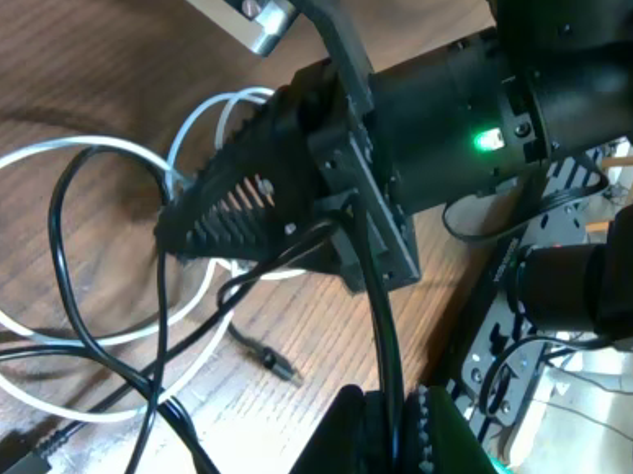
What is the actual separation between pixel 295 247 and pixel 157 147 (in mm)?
112

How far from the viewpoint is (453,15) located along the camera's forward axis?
16.49 inches

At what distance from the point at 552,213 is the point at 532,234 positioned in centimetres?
3.2

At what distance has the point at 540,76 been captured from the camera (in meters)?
0.158

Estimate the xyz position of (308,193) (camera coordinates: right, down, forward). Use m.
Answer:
(-0.002, -0.015, 0.186)

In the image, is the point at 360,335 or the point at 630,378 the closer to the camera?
the point at 360,335

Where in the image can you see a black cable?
(381,319)

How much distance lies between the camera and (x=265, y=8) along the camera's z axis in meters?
0.170

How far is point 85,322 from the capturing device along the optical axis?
24.7 cm

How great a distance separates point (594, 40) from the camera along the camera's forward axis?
0.136m

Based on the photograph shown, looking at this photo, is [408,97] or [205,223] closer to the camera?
[408,97]

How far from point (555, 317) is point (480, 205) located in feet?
0.354

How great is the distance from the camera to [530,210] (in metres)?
0.402

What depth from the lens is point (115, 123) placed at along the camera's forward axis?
262mm

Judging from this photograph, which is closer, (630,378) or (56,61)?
(56,61)

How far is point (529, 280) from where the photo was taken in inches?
14.12

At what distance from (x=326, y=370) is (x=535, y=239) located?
193 mm

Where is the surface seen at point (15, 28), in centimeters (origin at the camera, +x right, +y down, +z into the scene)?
(-12.6, -8.9, 24.3)
